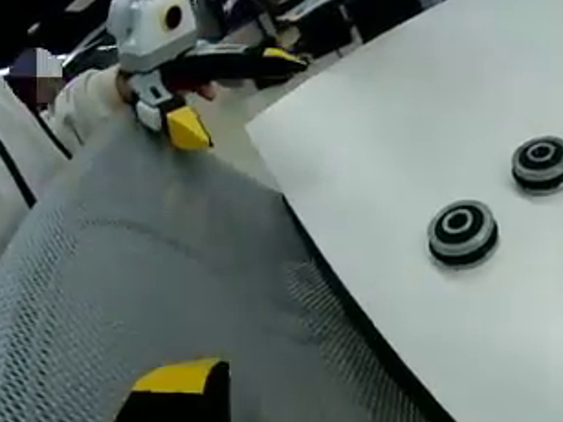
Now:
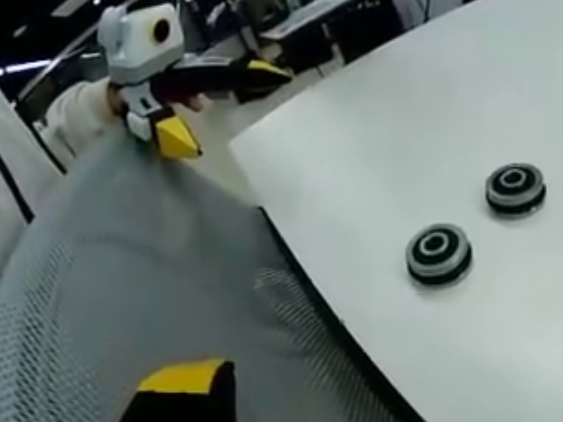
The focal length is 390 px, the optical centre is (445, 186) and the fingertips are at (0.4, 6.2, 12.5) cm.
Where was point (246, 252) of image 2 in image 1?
[262, 235]
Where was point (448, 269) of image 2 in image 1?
[472, 248]
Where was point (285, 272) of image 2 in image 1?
[302, 255]
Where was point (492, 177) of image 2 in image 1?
[518, 151]
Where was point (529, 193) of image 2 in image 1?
[557, 168]
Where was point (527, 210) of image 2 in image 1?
[555, 185]
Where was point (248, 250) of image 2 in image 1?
[264, 234]
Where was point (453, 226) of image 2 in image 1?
[478, 203]
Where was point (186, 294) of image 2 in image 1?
[196, 280]
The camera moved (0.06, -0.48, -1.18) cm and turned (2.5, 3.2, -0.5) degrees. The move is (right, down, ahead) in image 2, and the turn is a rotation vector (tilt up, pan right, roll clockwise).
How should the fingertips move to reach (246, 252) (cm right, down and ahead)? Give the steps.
Match in image 1: (262, 235)
Lens distortion: too large to triangulate
Depth by eye ~ 30.9 cm
Right of the camera ~ -17.5 cm
Down from the camera ~ 5.8 cm
From the fingertips = (right, down, depth) - fingertips = (-17.5, 5.8, 30.9) - (0.4, 6.2, 12.5) = (-17.9, -0.4, 18.4) cm
Would the fingertips close on that exact spot? no
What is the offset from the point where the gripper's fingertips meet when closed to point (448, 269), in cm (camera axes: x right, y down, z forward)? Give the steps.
Match in image 1: (472, 248)
Lens distortion: small
Without the rotation = (472, 248) rotated by (-2.5, -3.2, 0.5) degrees = (450, 266)
Parallax in y = 266 - 269 = -3 px, too small to triangulate
Depth by eye ~ 23.7 cm
Right of the camera = (x - centre x) * depth / focal length = (448 - 445) * 23.7 / 390 = 0.2 cm
Down from the camera = (y - centre y) * depth / focal length = (269 - 186) * 23.7 / 390 = 5.0 cm
From the fingertips = (right, down, depth) - fingertips = (0.2, 5.0, 23.7) - (0.4, 6.2, 12.5) = (-0.2, -1.2, 11.2) cm
Would the fingertips close on that exact spot? no
